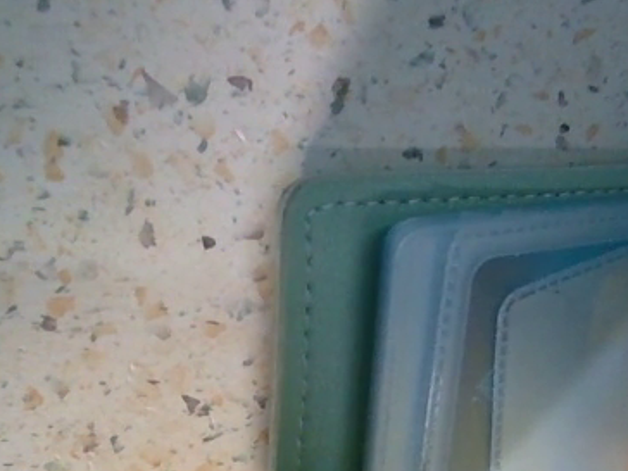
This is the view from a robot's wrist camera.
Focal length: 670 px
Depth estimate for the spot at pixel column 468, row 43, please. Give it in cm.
8.6
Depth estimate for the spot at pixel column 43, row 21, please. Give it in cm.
6.6
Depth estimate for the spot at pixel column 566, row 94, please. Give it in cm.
9.4
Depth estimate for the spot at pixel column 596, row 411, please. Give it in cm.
10.3
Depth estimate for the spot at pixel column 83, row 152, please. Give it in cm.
7.0
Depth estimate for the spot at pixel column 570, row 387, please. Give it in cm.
9.9
